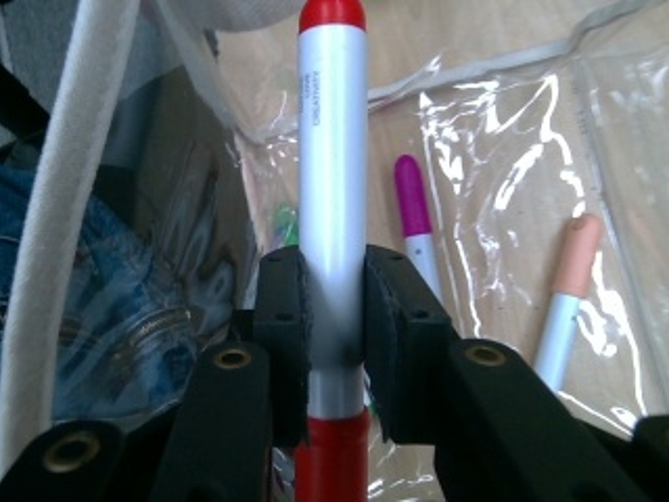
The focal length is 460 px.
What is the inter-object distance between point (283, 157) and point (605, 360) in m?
0.219

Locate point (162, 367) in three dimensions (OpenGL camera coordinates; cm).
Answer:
(-11.4, -7.6, -28.9)

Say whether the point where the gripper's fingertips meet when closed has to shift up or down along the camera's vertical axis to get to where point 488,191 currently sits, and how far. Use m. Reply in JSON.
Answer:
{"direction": "up", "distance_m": 0.041}

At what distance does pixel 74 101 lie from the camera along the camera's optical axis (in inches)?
2.87

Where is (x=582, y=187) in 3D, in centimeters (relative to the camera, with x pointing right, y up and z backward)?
(14.1, 3.7, -27.4)

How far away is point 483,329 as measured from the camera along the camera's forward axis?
10.66 inches

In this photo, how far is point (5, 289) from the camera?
0.728 feet

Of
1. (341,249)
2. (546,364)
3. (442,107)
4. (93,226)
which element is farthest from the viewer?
(93,226)

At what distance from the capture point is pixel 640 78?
0.278m

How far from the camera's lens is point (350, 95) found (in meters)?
0.105

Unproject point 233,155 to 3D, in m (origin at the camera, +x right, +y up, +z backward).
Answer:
(-0.065, 0.060, -0.284)

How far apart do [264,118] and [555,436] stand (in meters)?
0.255

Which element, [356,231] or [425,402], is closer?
[425,402]

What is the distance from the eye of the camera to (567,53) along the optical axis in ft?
0.914

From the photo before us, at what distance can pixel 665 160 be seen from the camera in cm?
27.5

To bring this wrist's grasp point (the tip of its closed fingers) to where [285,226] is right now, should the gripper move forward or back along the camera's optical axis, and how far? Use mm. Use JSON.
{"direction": "forward", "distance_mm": 160}

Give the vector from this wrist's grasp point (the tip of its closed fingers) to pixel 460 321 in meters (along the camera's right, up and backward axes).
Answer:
(0.074, -0.034, -0.159)

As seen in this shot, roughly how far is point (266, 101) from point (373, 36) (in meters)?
0.077

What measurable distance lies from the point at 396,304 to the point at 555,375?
0.207m

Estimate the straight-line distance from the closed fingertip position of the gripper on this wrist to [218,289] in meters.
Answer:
0.194

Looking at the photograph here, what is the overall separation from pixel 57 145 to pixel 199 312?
0.236 metres

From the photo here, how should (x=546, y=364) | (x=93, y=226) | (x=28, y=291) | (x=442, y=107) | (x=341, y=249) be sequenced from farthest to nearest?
(x=93, y=226) → (x=442, y=107) → (x=546, y=364) → (x=341, y=249) → (x=28, y=291)

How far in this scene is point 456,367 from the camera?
7.3cm

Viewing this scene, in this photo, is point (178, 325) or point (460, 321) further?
point (178, 325)

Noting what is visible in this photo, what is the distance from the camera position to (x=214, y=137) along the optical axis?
293mm

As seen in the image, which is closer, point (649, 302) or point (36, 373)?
point (36, 373)

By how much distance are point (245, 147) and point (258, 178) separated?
0.070ft
